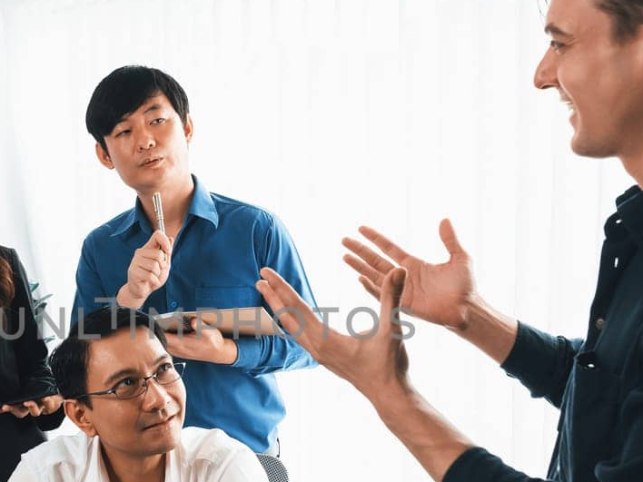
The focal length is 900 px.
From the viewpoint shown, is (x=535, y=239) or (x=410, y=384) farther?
(x=535, y=239)

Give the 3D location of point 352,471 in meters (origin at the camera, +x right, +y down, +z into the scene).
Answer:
(0.09, 0.70, 2.74)

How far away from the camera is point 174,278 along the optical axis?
7.82ft

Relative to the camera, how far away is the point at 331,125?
8.96 ft

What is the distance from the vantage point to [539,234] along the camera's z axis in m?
2.33

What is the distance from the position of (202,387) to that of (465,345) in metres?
0.70

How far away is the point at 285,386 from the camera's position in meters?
2.88

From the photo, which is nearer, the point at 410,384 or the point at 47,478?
the point at 410,384

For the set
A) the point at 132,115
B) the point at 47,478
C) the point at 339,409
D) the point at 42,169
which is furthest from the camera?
the point at 42,169

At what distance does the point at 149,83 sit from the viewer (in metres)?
2.27

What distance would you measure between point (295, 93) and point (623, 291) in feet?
5.67

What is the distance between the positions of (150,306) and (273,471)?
0.73m

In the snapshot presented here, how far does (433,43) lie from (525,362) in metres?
1.21

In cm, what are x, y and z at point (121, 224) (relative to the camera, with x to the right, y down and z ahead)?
(-57, -5, 252)

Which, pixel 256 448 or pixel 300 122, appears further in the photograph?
pixel 300 122

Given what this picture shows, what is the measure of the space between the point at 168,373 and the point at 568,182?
113 centimetres

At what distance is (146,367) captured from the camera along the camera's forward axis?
1631mm

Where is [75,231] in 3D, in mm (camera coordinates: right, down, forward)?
(-982, -39, 3531)

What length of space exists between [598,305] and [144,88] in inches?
53.3

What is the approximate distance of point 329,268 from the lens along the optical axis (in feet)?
9.04

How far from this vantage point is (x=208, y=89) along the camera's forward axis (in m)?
3.04

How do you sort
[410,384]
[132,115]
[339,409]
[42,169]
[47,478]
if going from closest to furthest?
[410,384] < [47,478] < [132,115] < [339,409] < [42,169]

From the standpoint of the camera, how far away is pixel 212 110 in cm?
302
